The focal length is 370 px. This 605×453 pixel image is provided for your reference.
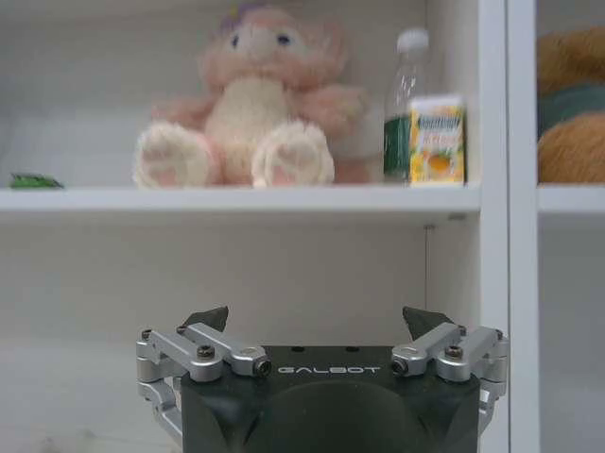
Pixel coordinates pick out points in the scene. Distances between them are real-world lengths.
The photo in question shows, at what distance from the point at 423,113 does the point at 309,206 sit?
0.125 meters

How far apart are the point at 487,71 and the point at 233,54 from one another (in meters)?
0.285

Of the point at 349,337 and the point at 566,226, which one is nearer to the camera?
the point at 566,226

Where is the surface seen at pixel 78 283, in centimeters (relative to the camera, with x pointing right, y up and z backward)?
(-34.9, -8.6, -58.6)

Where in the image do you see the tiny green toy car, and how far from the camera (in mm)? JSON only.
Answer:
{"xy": [29, 180], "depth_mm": 385}

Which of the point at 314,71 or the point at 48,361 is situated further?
the point at 48,361

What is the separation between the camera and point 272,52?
42.1cm

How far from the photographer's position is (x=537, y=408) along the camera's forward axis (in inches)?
9.90

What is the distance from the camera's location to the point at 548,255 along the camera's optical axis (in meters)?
0.470

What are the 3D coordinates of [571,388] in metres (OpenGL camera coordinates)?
(0.342, -0.199, -0.459)

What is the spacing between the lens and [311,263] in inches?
20.59

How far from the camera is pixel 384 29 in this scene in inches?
20.35

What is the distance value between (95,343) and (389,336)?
448mm

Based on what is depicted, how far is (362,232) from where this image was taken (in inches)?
20.15

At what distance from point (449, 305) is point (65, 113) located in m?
0.643

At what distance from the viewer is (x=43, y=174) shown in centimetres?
60.8

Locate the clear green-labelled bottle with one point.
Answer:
(405, 104)

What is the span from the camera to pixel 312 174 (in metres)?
0.315

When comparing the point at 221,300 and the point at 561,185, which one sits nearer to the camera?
the point at 561,185
